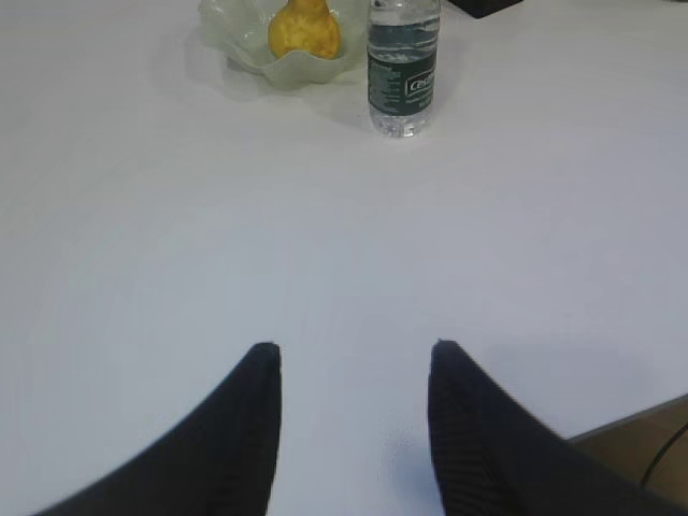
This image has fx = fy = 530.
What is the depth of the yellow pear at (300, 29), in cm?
55.3
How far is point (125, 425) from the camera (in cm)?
34.8
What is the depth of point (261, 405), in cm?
9.7
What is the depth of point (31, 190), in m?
0.495
